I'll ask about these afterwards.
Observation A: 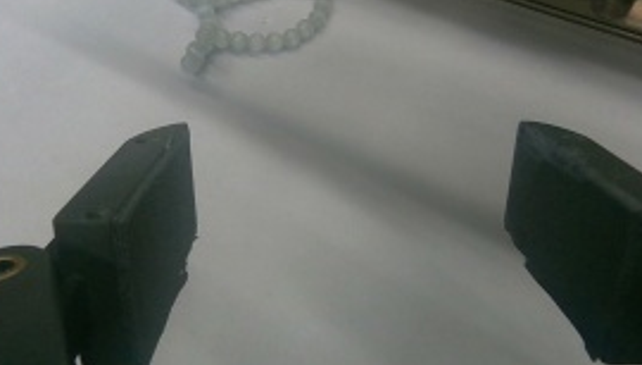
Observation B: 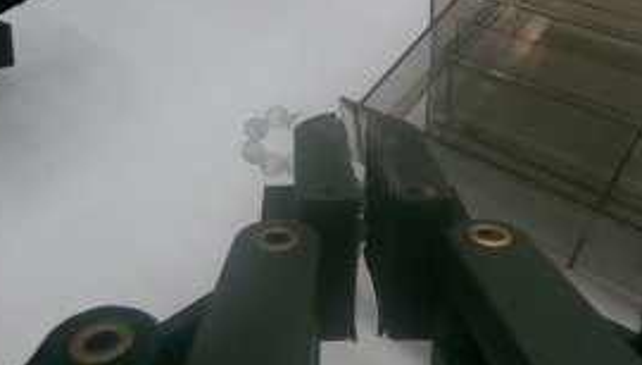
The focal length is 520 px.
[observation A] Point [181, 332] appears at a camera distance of 12.1 centimetres.
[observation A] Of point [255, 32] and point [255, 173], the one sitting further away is point [255, 32].
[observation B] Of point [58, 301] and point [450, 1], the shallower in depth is point [450, 1].
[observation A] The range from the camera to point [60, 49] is 17.0 centimetres.
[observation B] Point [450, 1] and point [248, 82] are 16.5 centimetres apart.
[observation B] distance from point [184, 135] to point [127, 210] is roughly 5.7 centimetres
